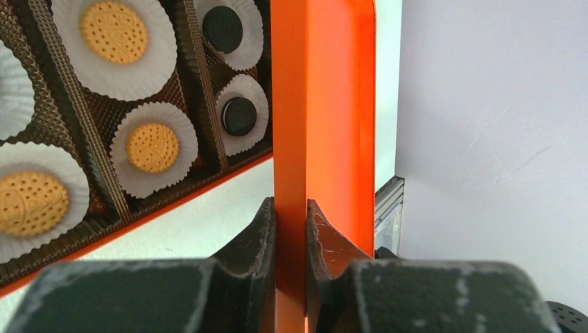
(1) Is the cookies at (152, 147) less than 20 inches from the camera?
1. Yes
2. No
Solution: 1
(2) Using depth, how far is the point at (289, 155) from the cookies at (152, 147)?
1. 8 inches
2. 5 inches
3. 2 inches
4. 1 inch
Solution: 1
(3) Compute the norm of the vector from the point at (187, 59) to the point at (166, 77). Measure in inches. A rough figure will do.
Solution: 1 inch
